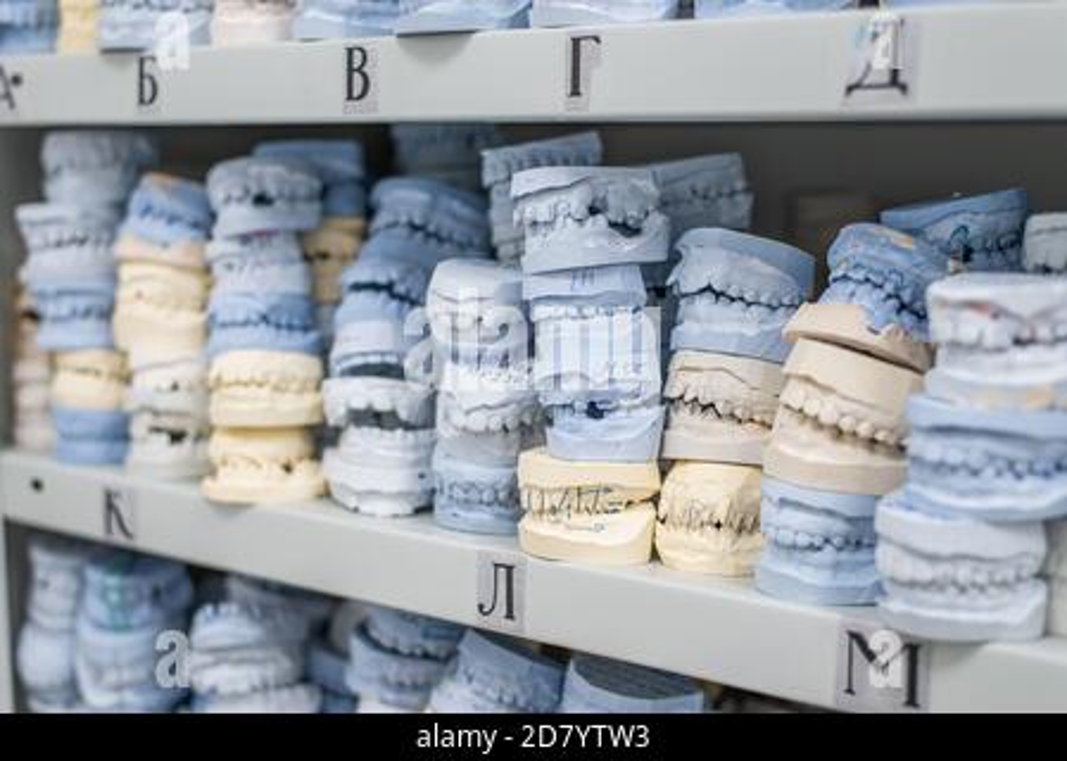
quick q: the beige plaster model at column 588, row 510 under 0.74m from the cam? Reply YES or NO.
NO
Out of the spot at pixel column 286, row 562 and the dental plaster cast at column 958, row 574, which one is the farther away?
spot at pixel column 286, row 562
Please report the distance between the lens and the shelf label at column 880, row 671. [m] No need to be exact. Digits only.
0.84
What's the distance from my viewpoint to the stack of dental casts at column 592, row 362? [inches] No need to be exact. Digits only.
36
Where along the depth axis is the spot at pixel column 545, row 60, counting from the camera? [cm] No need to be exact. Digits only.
90
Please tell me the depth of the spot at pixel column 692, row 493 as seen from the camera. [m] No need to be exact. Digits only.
0.91
